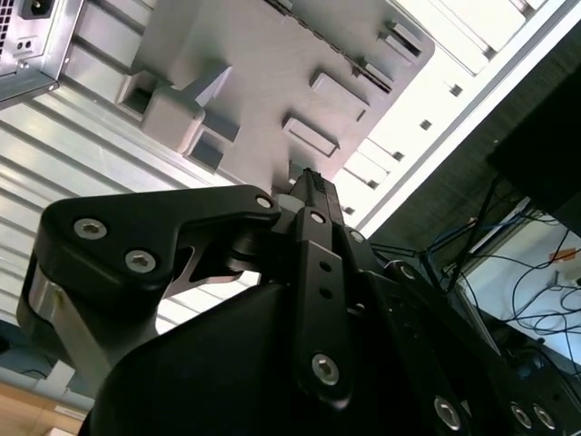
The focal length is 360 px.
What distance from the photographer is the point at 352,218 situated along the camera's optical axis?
0.411 metres

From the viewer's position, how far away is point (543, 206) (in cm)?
99.7

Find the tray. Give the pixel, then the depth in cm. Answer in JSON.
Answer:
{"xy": [271, 82], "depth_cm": 32.6}

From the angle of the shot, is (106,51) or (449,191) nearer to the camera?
(106,51)

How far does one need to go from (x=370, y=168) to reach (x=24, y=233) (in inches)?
16.15

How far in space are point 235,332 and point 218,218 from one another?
38 millimetres

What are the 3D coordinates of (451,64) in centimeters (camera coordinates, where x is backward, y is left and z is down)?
(-32.2, -14.7, -13.6)

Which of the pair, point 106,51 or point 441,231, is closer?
point 106,51

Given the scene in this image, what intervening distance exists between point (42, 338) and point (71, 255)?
0.097ft

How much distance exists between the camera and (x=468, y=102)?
0.340m

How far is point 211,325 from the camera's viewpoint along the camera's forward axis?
0.234 ft

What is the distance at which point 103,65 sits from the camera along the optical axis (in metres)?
0.326

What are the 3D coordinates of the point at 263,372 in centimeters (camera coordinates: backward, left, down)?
(-6.7, 0.5, 3.0)

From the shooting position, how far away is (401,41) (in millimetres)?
293

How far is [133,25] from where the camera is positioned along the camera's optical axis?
310 mm

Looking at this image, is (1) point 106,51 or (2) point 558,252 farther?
(2) point 558,252

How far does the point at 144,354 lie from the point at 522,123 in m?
1.403

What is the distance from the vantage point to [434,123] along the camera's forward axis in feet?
1.155
